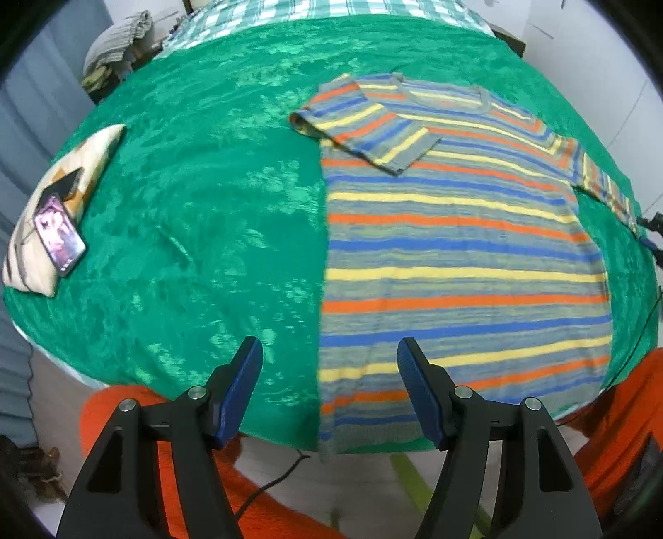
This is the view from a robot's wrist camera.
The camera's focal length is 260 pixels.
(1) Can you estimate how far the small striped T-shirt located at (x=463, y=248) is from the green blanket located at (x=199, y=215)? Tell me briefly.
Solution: Roughly 28.2 centimeters in a straight line.
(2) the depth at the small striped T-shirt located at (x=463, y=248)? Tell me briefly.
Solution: About 21.6 centimeters from the camera.
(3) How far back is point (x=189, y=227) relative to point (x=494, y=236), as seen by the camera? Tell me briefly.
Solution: Around 3.6 centimeters, I think.
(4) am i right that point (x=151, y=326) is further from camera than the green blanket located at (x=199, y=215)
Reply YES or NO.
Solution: NO
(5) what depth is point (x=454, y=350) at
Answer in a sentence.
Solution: Point (x=454, y=350) sits about 18.9 centimeters away.
